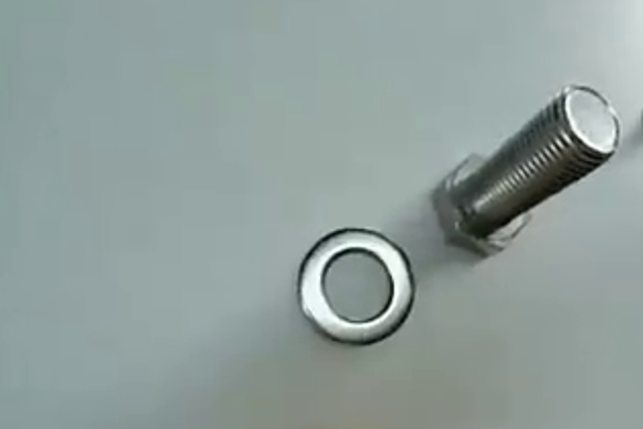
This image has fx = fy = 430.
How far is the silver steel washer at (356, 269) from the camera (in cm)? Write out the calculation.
Actual span: about 3.6 cm
Opposite edges: (356, 229), (356, 344)
Span in pixels = 344 - 229 = 115 px
Distance = focal length * actual span / span in pixels = 430 * 3.6 / 115 = 13.5 cm
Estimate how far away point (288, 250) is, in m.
0.133
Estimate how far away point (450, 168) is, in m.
0.143
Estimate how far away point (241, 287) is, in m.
0.129
